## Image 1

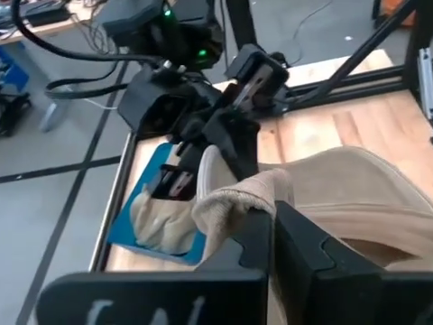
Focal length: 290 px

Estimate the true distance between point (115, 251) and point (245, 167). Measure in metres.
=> ~0.50 m.
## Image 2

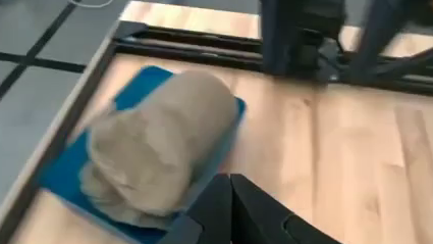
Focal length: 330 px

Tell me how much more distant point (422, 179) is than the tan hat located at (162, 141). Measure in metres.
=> ~0.09 m.
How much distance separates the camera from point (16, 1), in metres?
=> ~2.45 m.
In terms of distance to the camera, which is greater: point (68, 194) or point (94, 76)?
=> Point (94, 76).
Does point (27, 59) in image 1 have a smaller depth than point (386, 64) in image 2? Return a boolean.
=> False
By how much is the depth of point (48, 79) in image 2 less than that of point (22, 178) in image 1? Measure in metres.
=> 0.57 m.
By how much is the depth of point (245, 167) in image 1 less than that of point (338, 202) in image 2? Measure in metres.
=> 0.22 m.
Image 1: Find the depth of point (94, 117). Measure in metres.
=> ~2.76 m.
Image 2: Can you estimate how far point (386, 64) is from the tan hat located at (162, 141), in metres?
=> ~0.44 m.
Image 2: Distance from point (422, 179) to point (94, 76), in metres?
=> ~0.57 m.
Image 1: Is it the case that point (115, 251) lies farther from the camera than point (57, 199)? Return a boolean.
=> False
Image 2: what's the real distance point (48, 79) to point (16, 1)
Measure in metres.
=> ~1.01 m.
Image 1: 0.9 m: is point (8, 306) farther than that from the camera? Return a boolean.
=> True
